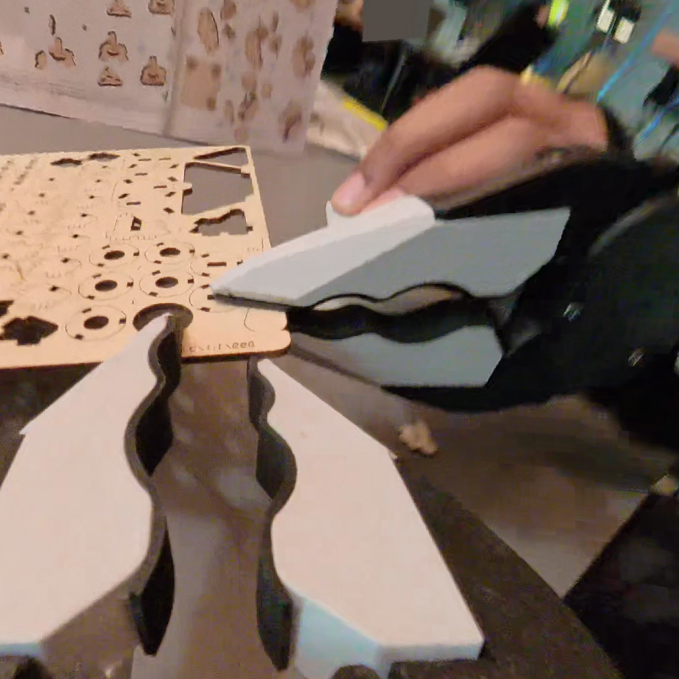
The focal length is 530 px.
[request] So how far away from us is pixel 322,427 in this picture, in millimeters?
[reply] 101 mm
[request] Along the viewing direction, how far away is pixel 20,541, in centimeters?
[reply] 6.6 cm
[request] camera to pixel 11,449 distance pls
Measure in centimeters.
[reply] 8.2 cm
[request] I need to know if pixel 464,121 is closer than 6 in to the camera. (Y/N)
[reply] N
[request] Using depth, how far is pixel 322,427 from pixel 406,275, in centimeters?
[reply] 7.4 cm
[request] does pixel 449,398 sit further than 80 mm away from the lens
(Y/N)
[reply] Y
